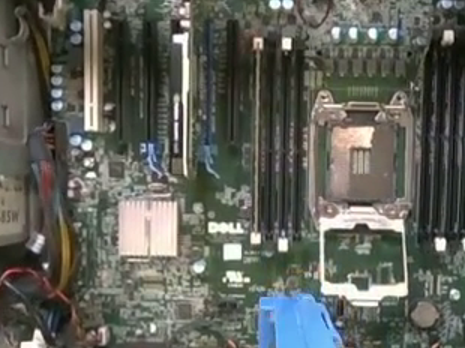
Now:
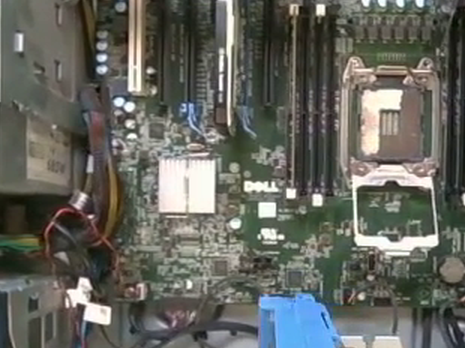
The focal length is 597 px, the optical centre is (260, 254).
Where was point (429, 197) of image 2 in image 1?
[400, 240]
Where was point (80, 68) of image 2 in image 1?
[33, 105]
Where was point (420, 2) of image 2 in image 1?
[394, 33]
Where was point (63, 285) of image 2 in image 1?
[16, 340]
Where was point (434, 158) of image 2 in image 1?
[407, 198]
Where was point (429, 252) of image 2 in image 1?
[400, 298]
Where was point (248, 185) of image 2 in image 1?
[212, 226]
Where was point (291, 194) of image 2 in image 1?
[256, 238]
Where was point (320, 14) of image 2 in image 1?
[286, 48]
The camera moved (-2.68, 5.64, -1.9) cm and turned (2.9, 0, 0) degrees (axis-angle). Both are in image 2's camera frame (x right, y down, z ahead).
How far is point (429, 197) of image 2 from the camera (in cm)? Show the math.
In image 1: (400, 240)
Lens distortion: small
Corrected for the turn = (400, 240) rotated by (-2.9, 0, 0) degrees = (400, 270)
Disparity in y = 270 − 197 = 73 px
Pixels from centre = 270 − 254 = 16 px
Depth = (focal length × move down − pixels from centre × move ahead) / disparity = (597 × 5.64 − 16 × (-1.9)) / 73 = (3367.08 − (-30.4)) / 73 = 3397.48 / 73 = 46.5 cm
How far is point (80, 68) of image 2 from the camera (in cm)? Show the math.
In image 1: (33, 105)
Lens distortion: small
Corrected for the turn = (33, 105) rotated by (-2.9, 0, 0) degrees = (36, 137)
Disparity in y = 137 − 68 = 69 px
Pixels from centre = 137 − 254 = -117 px
Depth = (focal length × move down − pixels from centre × move ahead) / disparity = (597 × 5.64 − (-117) × (-1.9)) / 69 = (3367.08 − 222.3) / 69 = 3144.78 / 69 = 45.6 cm
